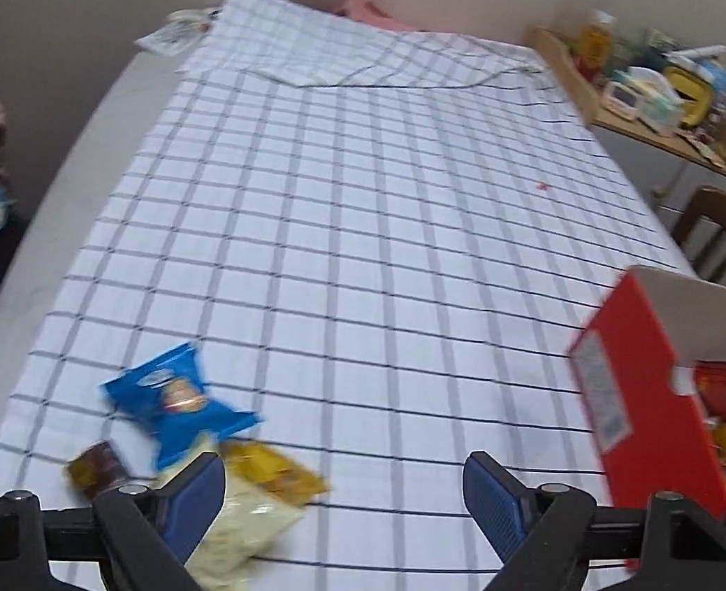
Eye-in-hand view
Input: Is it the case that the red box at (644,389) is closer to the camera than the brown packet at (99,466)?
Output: no
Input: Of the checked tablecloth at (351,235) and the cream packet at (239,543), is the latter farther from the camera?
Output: no
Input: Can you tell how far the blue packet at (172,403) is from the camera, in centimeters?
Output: 28.1
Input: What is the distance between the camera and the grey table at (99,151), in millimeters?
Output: 501
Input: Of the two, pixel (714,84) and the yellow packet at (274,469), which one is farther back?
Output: pixel (714,84)
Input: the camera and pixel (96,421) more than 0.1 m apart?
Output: yes
